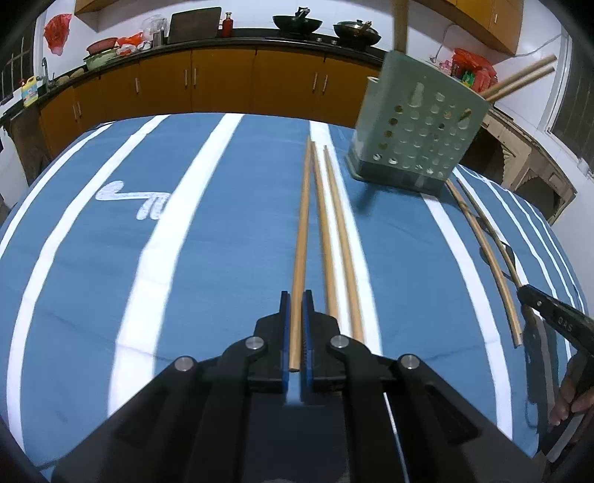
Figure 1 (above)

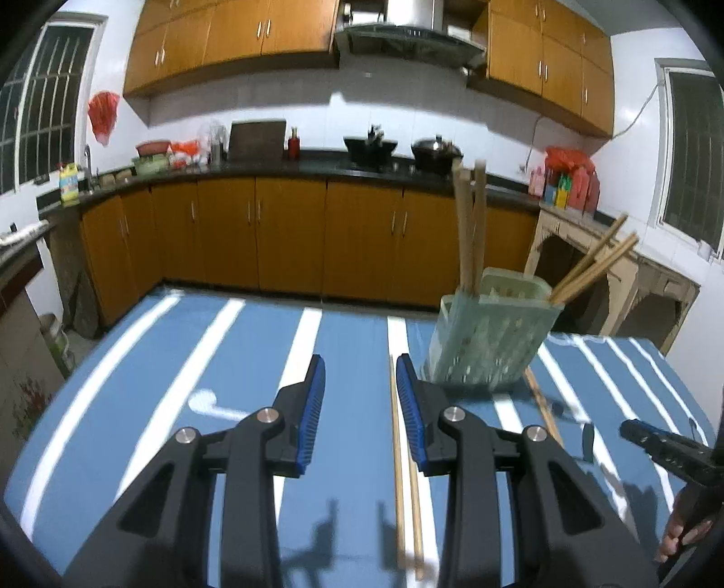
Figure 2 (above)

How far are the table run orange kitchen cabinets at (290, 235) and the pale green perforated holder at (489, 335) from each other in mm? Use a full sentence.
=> In the real scene, the table run orange kitchen cabinets at (290, 235) and the pale green perforated holder at (489, 335) are separated by 1322 millimetres, point to point.
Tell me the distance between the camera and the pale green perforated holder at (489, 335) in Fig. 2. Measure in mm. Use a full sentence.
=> The camera sees the pale green perforated holder at (489, 335) in Fig. 2 at a depth of 259 millimetres.
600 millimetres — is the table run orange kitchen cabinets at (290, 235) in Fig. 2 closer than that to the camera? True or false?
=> False
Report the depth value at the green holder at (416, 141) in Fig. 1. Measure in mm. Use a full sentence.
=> The green holder at (416, 141) in Fig. 1 appears at a camera distance of 194 millimetres.
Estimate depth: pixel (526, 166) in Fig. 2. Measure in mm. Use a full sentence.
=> Measured from the camera, pixel (526, 166) in Fig. 2 is 1654 millimetres away.
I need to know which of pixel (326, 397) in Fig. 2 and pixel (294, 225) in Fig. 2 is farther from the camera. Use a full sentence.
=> Comparing pixel (294, 225) in Fig. 2 and pixel (326, 397) in Fig. 2, the more distant object is pixel (294, 225) in Fig. 2.
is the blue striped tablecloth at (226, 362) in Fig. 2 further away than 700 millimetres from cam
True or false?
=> False
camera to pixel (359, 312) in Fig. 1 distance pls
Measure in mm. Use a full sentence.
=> Pixel (359, 312) in Fig. 1 lies at roughly 134 millimetres from the camera.
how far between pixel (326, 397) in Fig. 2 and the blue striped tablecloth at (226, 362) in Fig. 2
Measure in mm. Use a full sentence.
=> Measured point to point, pixel (326, 397) in Fig. 2 and the blue striped tablecloth at (226, 362) in Fig. 2 are 137 millimetres apart.
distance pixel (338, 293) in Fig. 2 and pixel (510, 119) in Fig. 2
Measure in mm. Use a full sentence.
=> Going straight from pixel (338, 293) in Fig. 2 to pixel (510, 119) in Fig. 2 covers 1751 millimetres.
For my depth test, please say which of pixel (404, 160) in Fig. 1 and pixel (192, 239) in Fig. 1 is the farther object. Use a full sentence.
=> Measured from the camera, the farther of pixel (404, 160) in Fig. 1 and pixel (192, 239) in Fig. 1 is pixel (404, 160) in Fig. 1.
